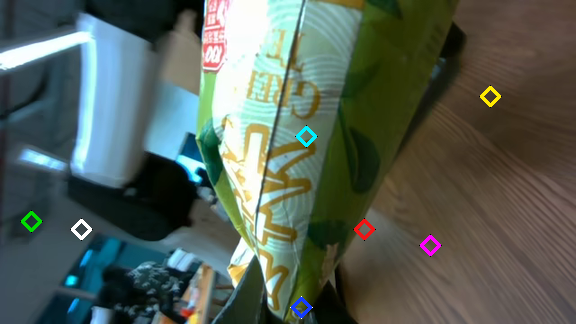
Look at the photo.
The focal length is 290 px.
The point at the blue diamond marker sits 7.2 centimeters from the camera.
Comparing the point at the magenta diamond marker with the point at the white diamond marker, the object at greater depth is the point at the white diamond marker.
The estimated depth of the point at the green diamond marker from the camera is 373.7 centimeters.
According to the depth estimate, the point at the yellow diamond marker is 43.3 centimeters from the camera.
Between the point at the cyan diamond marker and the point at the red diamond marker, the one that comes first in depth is the point at the cyan diamond marker.
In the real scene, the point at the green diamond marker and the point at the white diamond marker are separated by 56.3 centimeters, point to point.
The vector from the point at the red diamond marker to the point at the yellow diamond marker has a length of 30.5 centimeters.
